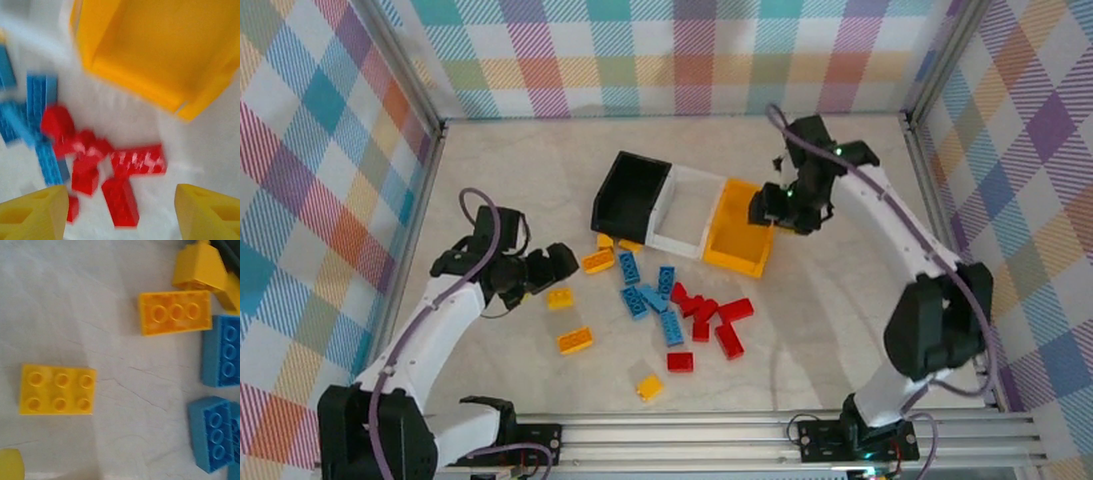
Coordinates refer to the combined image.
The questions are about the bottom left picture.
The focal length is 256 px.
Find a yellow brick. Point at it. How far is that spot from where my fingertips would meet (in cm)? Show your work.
Where the fingertips would meet: pixel (139, 461), depth ≈ 9.3 cm
Yellow brick: pixel (58, 389), depth ≈ 16.6 cm
Ahead = object depth − fingertip depth = 16.6 − 9.3 = 7.3 cm
Right of the fingertips ≈ -5.2 cm
Down from the fingertips ≈ -1.9 cm
Total distance = √(ahead² + right² + down²) = √(7.3² + (-5.2)² + (-1.9)²) = 9.2 cm
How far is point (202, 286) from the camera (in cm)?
20.6
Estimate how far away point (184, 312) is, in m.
0.204
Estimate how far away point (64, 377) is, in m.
0.167
